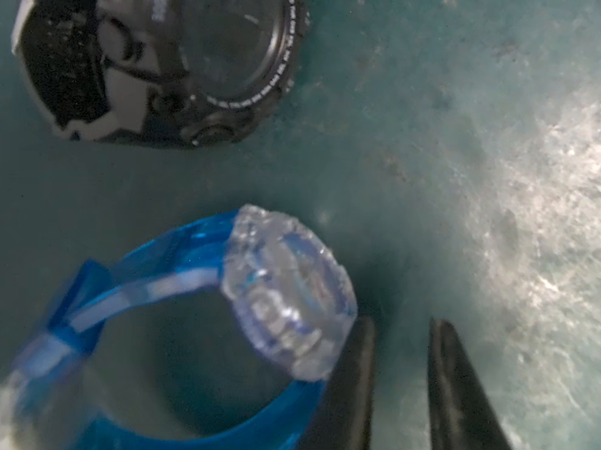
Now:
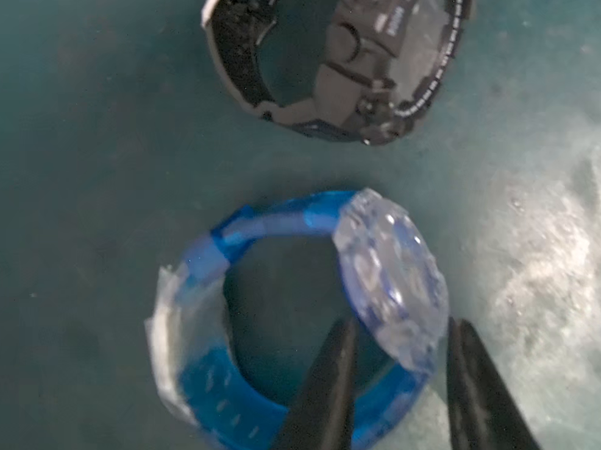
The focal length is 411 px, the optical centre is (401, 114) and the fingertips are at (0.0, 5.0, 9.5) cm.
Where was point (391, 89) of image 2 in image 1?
[184, 80]
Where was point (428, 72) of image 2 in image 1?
[271, 55]
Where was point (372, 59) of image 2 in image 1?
[152, 51]
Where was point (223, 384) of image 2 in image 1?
out of view
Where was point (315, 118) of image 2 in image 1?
[117, 128]
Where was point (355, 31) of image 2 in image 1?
[123, 25]
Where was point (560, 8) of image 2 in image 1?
out of view
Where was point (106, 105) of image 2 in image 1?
out of view
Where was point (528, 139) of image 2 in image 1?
[402, 106]
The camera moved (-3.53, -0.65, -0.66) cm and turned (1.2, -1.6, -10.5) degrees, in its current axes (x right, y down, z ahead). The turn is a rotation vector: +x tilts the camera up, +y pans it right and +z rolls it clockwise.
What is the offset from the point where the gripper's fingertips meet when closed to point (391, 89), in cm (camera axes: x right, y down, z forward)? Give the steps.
Same point in image 1: (184, 80)
Lens distortion: small
Without the rotation = (184, 80) rotated by (-1.2, 1.6, 10.5) degrees = (208, 52)
Disparity in x = 208 - 391 = -183 px
Pixels from centre = 208 - 401 = -193 px
Depth = (focal length * move right - pixels from centre * move ahead) / disparity = (411 * (-3.53) - (-193) * (-0.66)) / (-183) = (-1450.83 - 127.38) / (-183) = -1578.21 / (-183) = 8.6 cm
Right of the camera = (x - centre x) * depth / focal length = (391 - 401) * 8.6 / 411 = -0.2 cm
Down from the camera = (y - centre y) * depth / focal length = (89 - 114) * 8.6 / 411 = -0.5 cm
Offset = (right, down, depth) - fingertips = (-0.2, -0.5, 8.6) - (0.0, 5.0, 9.5) = (-0.2, -5.5, -0.9) cm
Would closing now pinch that exact spot? no
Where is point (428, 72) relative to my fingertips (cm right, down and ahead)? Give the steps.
Same point in image 1: (271, 55)
Lens distortion: small
Without the rotation = (271, 55) rotated by (-1.2, 1.6, 10.5) degrees = (296, 43)
Disparity in x = 296 - 428 = -132 px
Pixels from centre = 296 - 401 = -105 px
Depth = (focal length * move right - pixels from centre * move ahead) / disparity = (411 * (-3.53) - (-105) * (-0.66)) / (-132) = (-1450.83 - 69.3) / (-132) = -1520.13 / (-132) = 11.5 cm
Right of the camera = (x - centre x) * depth / focal length = (428 - 401) * 11.5 / 411 = 0.8 cm
Down from the camera = (y - centre y) * depth / focal length = (72 - 114) * 11.5 / 411 = -1.2 cm
Offset = (right, down, depth) - fingertips = (0.8, -1.2, 11.5) - (0.0, 5.0, 9.5) = (0.8, -6.2, 2.0) cm
Would closing now pinch that exact spot? no
